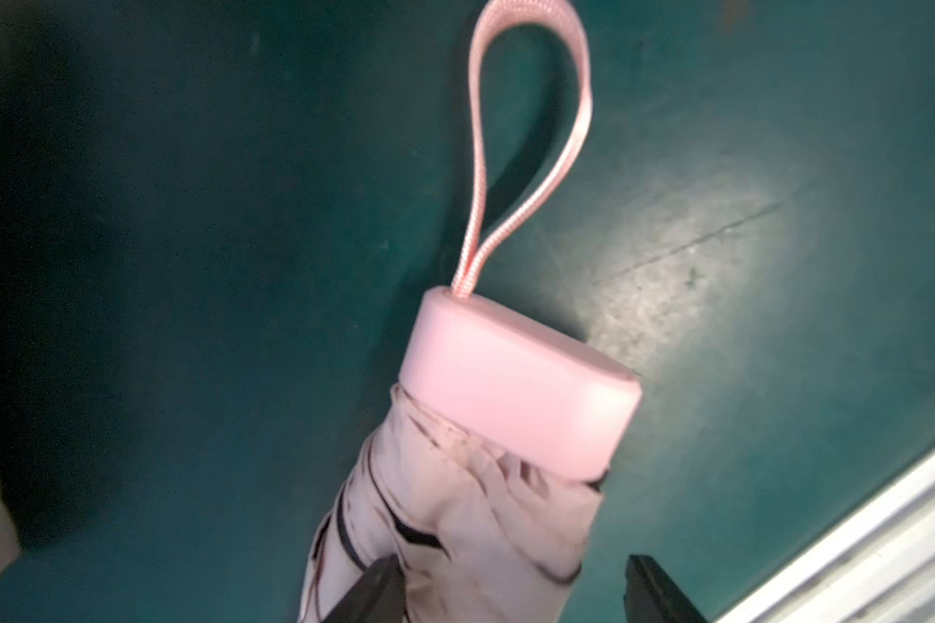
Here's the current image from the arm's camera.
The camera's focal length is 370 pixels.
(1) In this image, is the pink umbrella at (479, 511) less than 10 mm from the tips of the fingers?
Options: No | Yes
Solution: No
